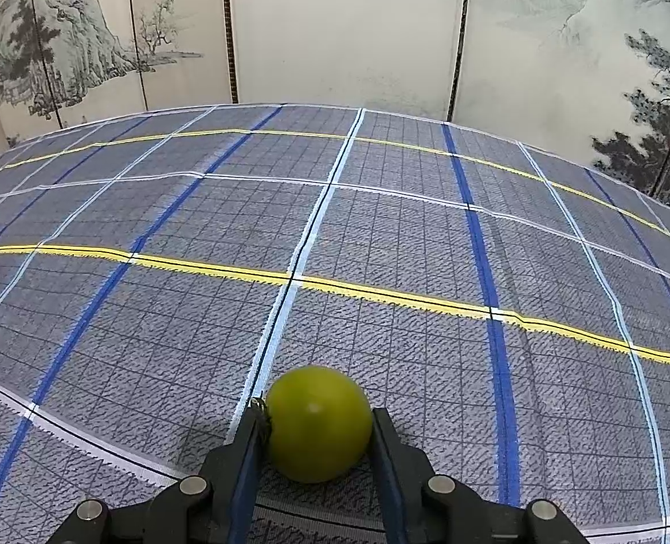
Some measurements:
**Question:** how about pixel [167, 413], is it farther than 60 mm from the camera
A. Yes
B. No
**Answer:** A. Yes

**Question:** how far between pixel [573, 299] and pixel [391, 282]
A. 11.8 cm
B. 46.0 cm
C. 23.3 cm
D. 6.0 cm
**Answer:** A. 11.8 cm

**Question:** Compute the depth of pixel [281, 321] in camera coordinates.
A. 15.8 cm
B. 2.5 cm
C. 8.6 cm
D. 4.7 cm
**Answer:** A. 15.8 cm

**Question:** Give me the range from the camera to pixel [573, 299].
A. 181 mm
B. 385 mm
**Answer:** A. 181 mm

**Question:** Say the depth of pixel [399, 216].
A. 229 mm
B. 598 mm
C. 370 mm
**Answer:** A. 229 mm

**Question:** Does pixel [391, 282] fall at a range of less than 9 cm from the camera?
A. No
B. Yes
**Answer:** A. No

